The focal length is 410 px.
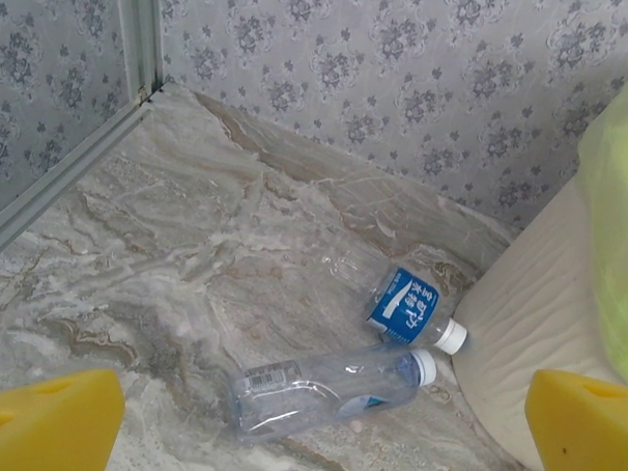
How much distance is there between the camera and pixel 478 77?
0.47 meters

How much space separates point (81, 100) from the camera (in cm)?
50.0

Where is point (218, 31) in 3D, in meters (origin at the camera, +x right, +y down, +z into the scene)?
(-0.123, -0.261, 0.522)

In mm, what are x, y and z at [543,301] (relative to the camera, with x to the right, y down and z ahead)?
(171, 49, 298)

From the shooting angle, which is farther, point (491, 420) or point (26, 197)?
point (26, 197)

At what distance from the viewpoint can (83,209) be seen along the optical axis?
41.6cm

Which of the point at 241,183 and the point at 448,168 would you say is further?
the point at 448,168

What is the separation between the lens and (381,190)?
54.6 cm

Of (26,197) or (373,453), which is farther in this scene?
(26,197)

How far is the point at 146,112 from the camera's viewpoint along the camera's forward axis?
20.90 inches

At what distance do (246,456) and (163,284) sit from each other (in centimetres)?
17.2

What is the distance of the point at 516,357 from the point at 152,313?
315mm

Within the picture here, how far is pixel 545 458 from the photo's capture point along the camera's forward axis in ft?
0.28

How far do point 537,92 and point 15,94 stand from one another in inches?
21.76

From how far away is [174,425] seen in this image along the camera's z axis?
12.61 inches

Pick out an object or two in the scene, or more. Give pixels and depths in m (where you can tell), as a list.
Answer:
- marble-patterned table [190,251]: 0.418 m
- blue-labelled bottle [405,311]: 0.372 m
- clear bottle [323,393]

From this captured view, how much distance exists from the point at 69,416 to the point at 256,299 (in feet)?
1.08

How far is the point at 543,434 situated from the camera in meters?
0.09
